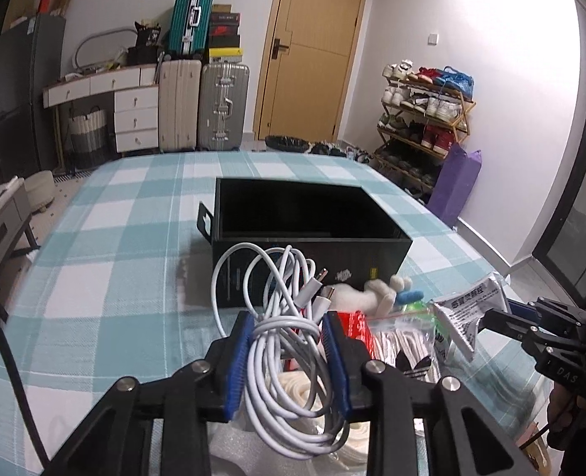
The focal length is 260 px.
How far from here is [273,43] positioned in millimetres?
1840

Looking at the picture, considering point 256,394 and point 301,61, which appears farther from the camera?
point 301,61

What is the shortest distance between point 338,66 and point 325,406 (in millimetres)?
2818

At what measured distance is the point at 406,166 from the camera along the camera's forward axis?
1.575 meters

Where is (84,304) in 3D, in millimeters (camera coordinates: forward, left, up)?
(176, 198, -60)

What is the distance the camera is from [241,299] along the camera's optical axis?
0.212 metres

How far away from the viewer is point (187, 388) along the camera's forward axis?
63 millimetres

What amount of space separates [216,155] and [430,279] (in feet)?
1.644

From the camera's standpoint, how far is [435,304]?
194 millimetres

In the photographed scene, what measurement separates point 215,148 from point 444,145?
5.271 feet

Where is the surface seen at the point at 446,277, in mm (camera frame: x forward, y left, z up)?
(310, -217, -53)

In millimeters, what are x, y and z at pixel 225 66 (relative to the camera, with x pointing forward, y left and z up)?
(1480, 472, 1238)

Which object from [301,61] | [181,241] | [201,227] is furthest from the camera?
[301,61]

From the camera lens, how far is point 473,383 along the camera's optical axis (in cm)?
17.2

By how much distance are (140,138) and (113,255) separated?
1795mm

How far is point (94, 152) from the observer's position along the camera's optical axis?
1.429m

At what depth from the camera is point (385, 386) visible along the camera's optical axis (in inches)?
2.58

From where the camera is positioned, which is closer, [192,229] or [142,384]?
[142,384]

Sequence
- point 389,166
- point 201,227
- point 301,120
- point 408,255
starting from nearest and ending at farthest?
point 201,227, point 408,255, point 389,166, point 301,120

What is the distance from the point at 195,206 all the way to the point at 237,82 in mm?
1654

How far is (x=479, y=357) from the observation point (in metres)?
0.198

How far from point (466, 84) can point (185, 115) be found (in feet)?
6.234

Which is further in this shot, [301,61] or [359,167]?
[301,61]
